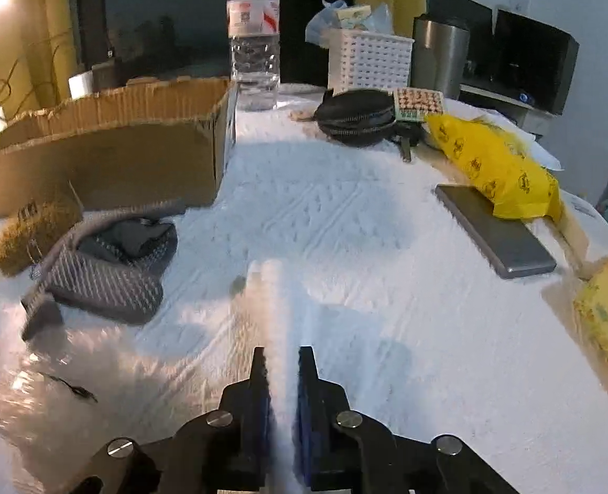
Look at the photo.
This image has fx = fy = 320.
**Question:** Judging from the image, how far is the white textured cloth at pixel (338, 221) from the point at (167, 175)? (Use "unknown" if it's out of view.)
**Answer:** 0.117 m

